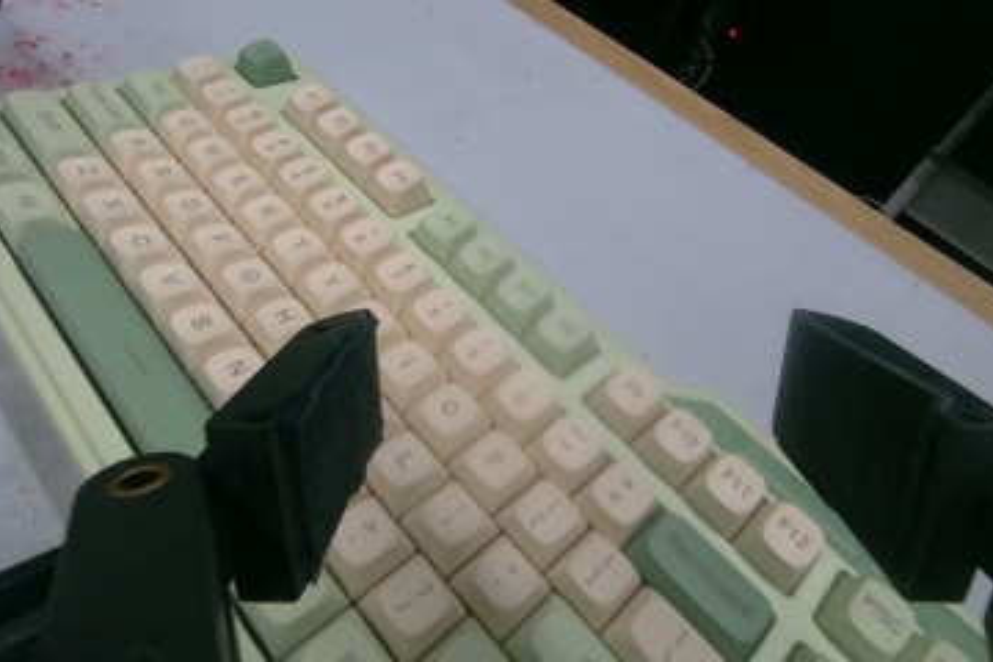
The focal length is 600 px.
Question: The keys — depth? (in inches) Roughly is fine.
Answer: Approx. 6 in.

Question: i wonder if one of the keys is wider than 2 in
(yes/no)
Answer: No.

